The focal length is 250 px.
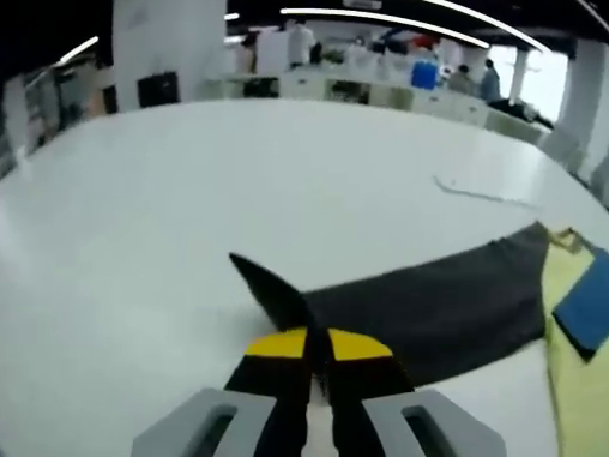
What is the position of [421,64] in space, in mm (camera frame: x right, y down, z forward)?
(1038, -1480, 1772)

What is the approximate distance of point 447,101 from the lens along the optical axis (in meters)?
1.781

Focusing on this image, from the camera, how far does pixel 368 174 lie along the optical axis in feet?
1.279

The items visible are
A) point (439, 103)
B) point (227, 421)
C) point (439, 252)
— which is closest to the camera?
point (227, 421)

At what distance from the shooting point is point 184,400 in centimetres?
13.1

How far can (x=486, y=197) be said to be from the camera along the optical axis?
35.2 centimetres

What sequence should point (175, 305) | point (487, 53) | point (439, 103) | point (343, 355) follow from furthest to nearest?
point (487, 53) > point (439, 103) > point (175, 305) > point (343, 355)

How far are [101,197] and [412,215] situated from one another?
49.0cm

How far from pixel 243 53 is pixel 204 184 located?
7.171ft

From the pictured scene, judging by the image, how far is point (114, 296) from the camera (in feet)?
0.626

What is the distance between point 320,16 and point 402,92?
13.671ft

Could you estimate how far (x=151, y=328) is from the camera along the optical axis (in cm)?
17.3

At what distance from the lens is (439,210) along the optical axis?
31.4 centimetres

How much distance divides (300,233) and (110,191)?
1.143ft

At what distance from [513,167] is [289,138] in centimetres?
58.0

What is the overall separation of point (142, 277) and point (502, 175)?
2.176 feet

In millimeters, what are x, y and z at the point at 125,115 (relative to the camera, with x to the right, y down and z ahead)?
(-861, -526, 904)

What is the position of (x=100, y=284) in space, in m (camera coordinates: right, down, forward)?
(-0.215, 0.060, 0.199)

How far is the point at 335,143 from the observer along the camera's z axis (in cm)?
49.6

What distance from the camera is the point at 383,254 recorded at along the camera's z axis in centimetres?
24.9

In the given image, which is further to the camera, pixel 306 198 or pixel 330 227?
pixel 306 198

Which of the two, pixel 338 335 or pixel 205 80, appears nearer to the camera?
pixel 338 335
